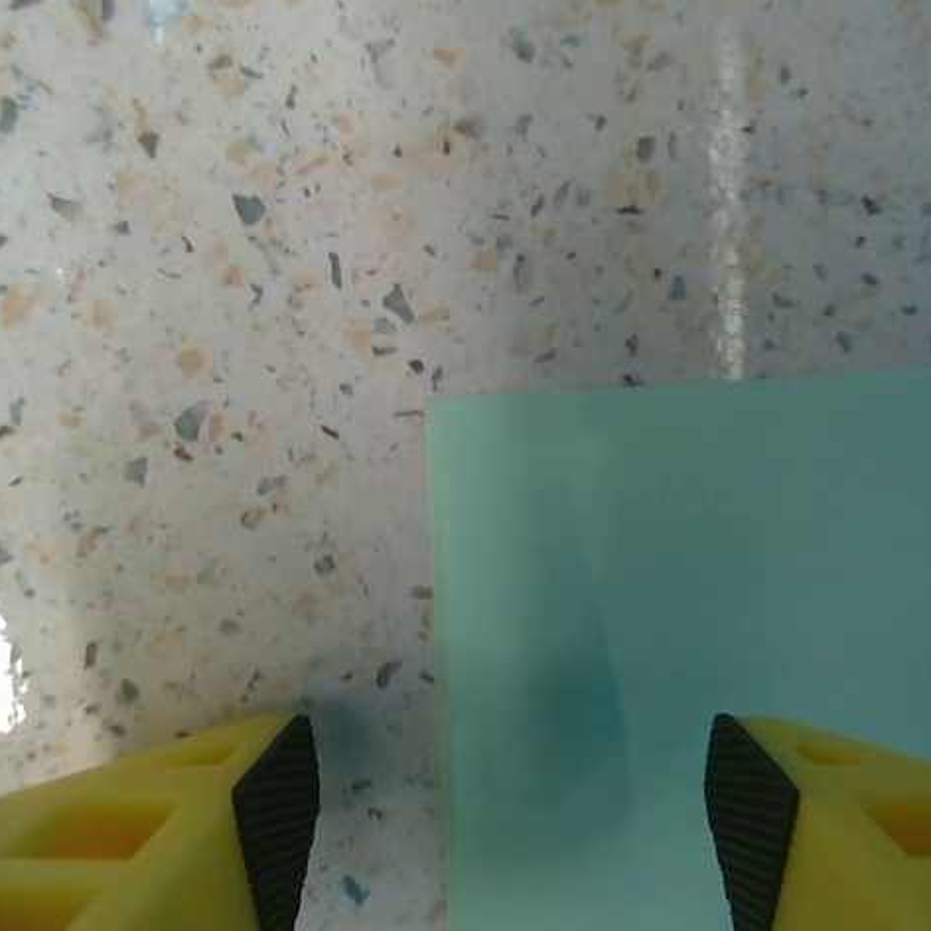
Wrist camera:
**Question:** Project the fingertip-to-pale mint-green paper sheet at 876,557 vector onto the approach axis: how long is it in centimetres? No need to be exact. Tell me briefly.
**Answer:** 3cm forward.

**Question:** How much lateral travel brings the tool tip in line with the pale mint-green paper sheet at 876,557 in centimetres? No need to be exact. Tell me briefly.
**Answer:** Approximately 5cm to the right.

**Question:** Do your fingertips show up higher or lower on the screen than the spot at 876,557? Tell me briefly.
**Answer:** The fingertips are lower in the photo.

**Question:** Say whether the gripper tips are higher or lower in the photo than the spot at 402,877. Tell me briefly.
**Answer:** The gripper tips are higher in the photo.

